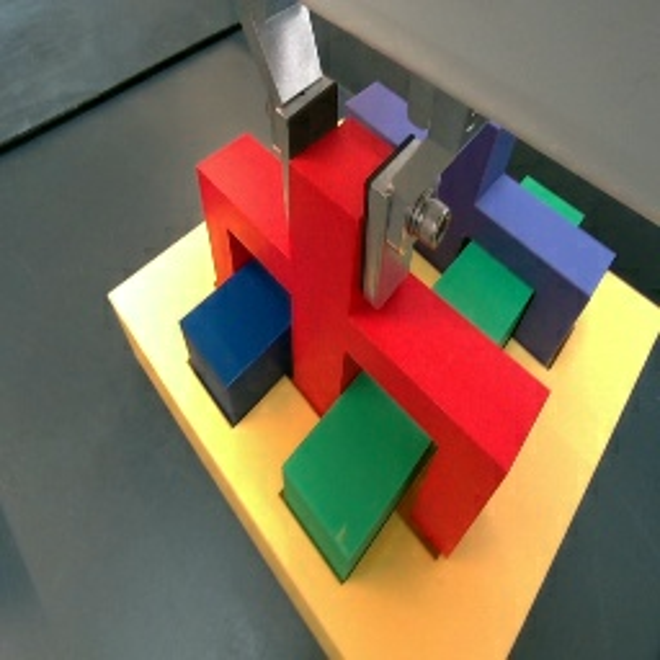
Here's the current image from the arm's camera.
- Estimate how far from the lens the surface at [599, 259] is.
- 19.2 centimeters.
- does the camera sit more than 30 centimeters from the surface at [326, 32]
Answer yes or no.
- Yes.
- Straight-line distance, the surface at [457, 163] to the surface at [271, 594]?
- 19.3 centimeters.
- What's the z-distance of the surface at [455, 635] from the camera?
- 15.7 centimeters.
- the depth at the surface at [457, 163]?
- 20.4 centimeters.
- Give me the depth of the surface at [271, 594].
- 21.1 centimeters.
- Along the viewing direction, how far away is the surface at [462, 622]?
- 15.9 centimeters.
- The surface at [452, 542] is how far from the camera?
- 15.8 centimeters.
